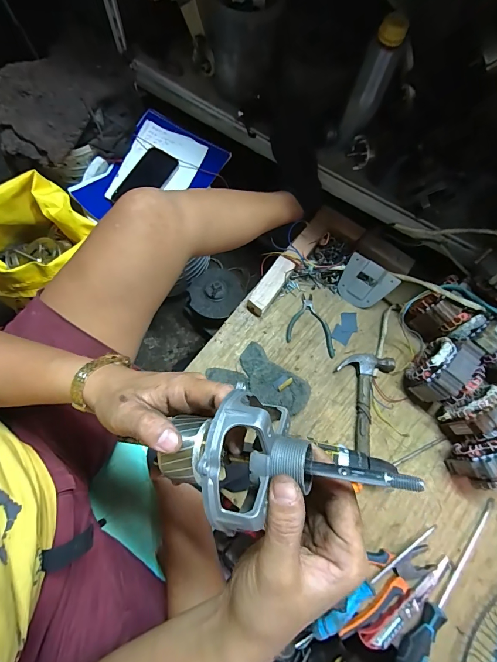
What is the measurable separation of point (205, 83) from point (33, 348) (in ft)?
2.308

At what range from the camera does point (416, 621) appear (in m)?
0.542

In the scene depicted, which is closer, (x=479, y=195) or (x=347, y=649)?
(x=479, y=195)

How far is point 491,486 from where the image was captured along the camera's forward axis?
1.796ft

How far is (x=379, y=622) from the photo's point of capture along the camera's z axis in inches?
21.31

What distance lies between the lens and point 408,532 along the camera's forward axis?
592 millimetres

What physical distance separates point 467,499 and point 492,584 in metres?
0.120

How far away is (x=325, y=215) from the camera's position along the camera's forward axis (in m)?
0.717

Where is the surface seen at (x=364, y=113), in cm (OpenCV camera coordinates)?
(21.8, -41.7, 63.1)

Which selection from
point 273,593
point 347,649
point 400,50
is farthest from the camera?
point 347,649

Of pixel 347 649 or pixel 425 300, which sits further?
pixel 347 649

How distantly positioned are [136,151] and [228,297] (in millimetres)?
413

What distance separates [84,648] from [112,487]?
7.52 inches

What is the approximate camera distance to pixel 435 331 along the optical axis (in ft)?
2.154

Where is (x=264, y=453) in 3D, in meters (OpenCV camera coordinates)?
(0.009, 0.072, 0.204)

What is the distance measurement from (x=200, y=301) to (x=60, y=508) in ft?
1.963

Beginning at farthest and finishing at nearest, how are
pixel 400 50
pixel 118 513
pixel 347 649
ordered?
1. pixel 347 649
2. pixel 400 50
3. pixel 118 513

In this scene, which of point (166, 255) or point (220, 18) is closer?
point (166, 255)

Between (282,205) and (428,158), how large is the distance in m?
0.277

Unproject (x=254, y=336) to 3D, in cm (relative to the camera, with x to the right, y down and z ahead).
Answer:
(0.8, 0.8, 67.9)

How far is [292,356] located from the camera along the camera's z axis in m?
0.671

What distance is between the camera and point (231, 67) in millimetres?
661

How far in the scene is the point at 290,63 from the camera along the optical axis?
1.996 ft
